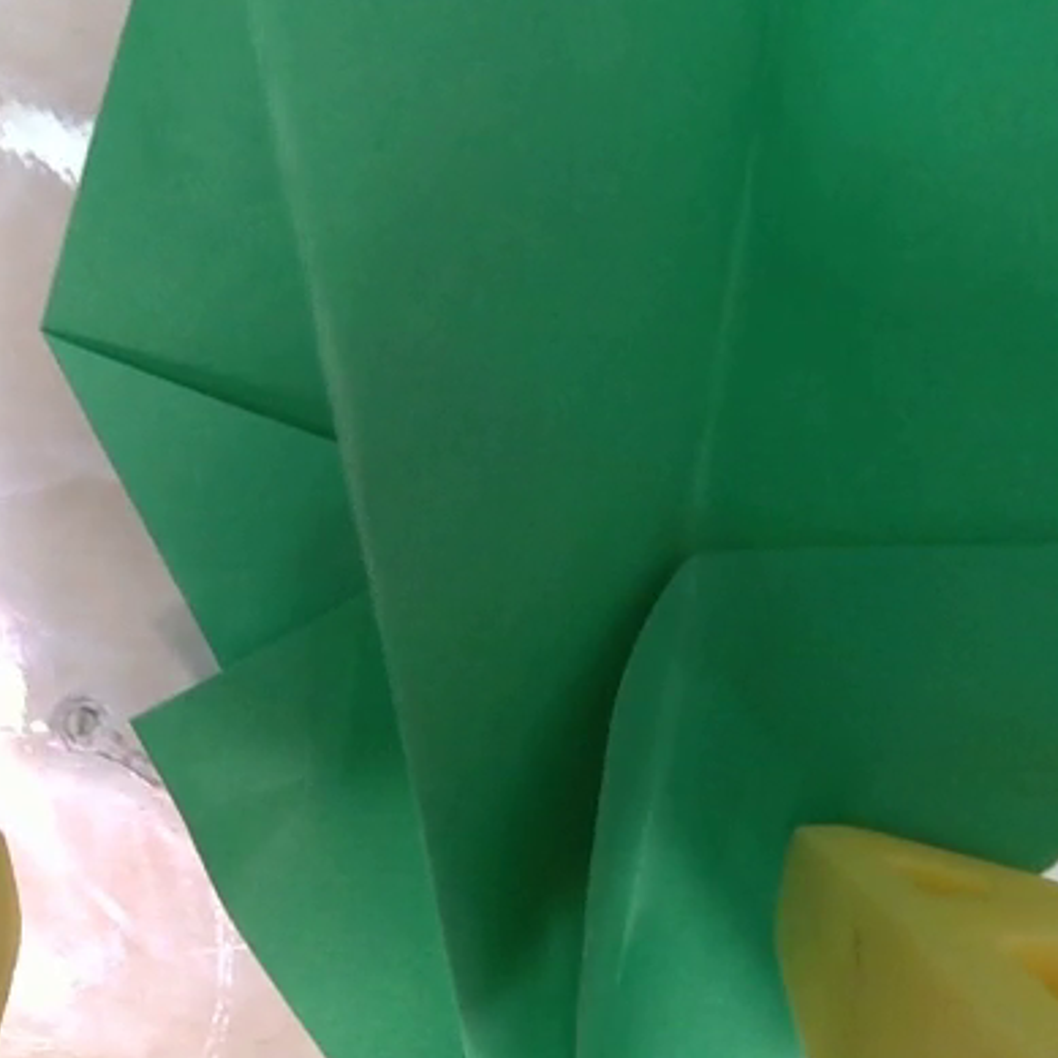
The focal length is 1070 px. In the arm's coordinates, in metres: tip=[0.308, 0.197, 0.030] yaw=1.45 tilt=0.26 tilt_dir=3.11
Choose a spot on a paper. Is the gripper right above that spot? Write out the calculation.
Paper: pixel (610, 354)
Where the gripper would land: (402, 802)
Gap right in the image ≈ 0.017 m
Gap up in the image ≈ 0.045 m
Image right, in the arm's axes = (cos(yaw), sin(yaw)) = (cos(1.45), sin(1.45)) = (0.121, 0.993)
Image up, in the arm's axes = (-sin(yaw), cos(yaw)) = (-0.993, 0.121)
Move = gap right * image right + gap up * image up = 0.017 * (0.121, 0.993) + 0.045 * (-0.993, 0.121) = (-0.043, 0.022) m
New position = tip + move = (0.308, 0.197) + (-0.043, 0.022) = (0.265, 0.219) m
Distance to move = sqrt((-0.043)^2 + 0.022^2) = 0.048 m
Lined up (within 0.02 m)? 0.048 >= 0.02, so no
